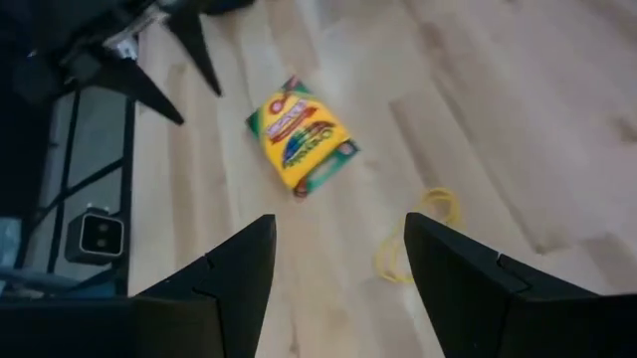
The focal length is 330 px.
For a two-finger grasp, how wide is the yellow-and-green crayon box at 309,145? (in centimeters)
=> About 7.1 centimeters
